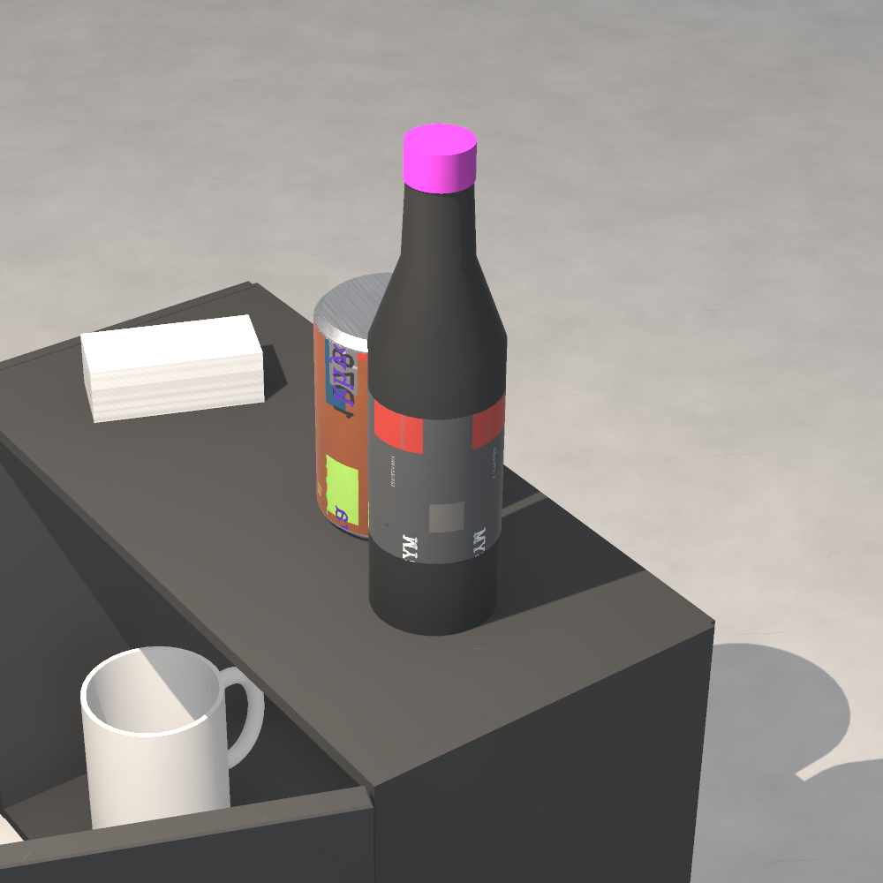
Q1. What's the distance to the block near (172,368) from the camera position in cm? No need to be exact. Return JSON.
A1. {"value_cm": 118}

Q2. What's the distance to the spot at (240,708) from the camera position in cm? No need to be exact. Return JSON.
A2. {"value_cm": 146}

Q3. What's the distance to the bottle near (436,405) from the camera position in cm? No need to be exact. Return JSON.
A3. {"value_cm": 97}

